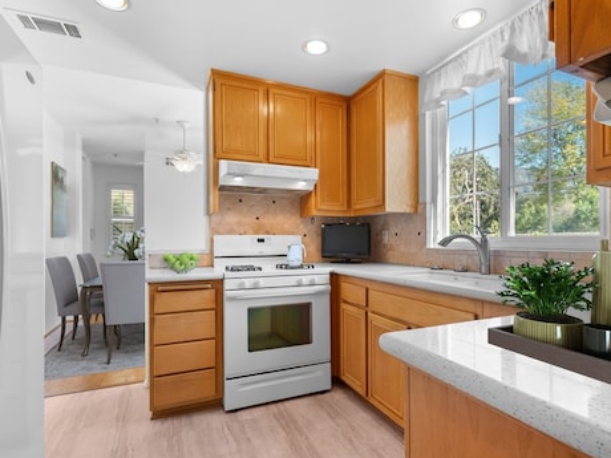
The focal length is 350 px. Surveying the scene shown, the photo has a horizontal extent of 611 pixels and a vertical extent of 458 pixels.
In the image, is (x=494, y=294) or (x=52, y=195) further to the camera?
(x=52, y=195)

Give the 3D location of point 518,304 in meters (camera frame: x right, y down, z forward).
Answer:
(0.47, 0.17, 0.75)

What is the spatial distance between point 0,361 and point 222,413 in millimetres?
1779

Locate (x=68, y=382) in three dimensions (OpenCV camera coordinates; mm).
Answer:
(-1862, 1218, 2817)

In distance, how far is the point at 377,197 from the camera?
107 inches

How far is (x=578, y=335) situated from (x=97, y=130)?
535cm

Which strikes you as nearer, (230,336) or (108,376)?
(230,336)

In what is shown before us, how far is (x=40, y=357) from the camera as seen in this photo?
1.14 meters

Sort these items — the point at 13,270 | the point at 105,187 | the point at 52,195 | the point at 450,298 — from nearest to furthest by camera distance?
1. the point at 13,270
2. the point at 450,298
3. the point at 52,195
4. the point at 105,187

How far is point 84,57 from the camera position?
2534mm

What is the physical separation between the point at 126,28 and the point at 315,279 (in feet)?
6.51

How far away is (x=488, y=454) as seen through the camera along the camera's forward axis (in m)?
0.58

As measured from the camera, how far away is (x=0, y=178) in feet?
2.62

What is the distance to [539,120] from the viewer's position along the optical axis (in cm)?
193

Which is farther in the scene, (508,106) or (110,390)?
(110,390)

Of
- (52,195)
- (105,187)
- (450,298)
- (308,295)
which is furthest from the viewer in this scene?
(105,187)

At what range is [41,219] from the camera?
43.1 inches

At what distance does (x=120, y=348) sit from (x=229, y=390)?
1.96 m

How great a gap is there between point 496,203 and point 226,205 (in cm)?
208

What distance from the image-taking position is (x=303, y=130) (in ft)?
9.79

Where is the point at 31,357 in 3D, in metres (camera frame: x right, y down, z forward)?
(-0.80, 0.38, 1.06)

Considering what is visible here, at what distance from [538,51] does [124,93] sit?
10.8ft

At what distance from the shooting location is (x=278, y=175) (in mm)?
2689
